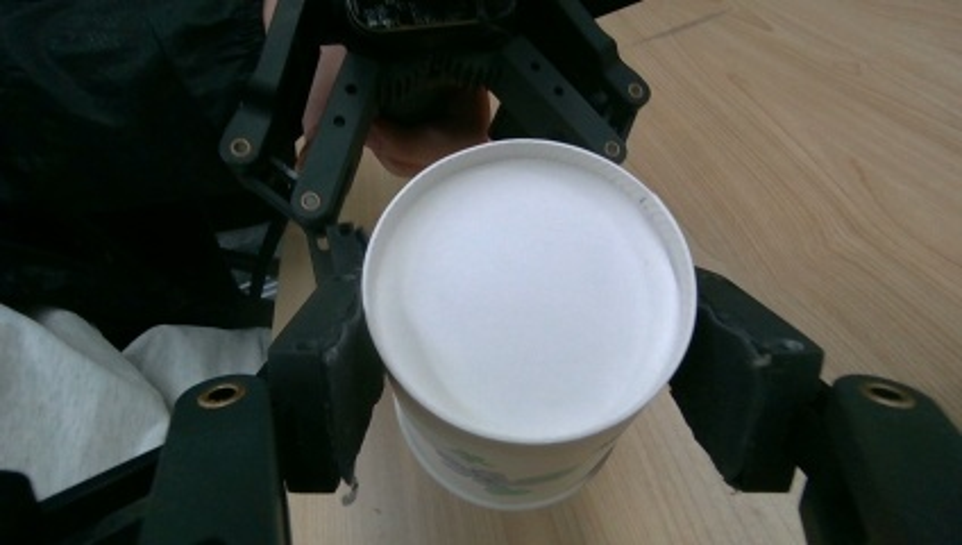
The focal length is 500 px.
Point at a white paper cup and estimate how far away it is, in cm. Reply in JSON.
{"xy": [529, 289], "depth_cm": 7.9}
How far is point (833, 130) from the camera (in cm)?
28.6
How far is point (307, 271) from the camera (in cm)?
34.2
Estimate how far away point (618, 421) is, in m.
0.07
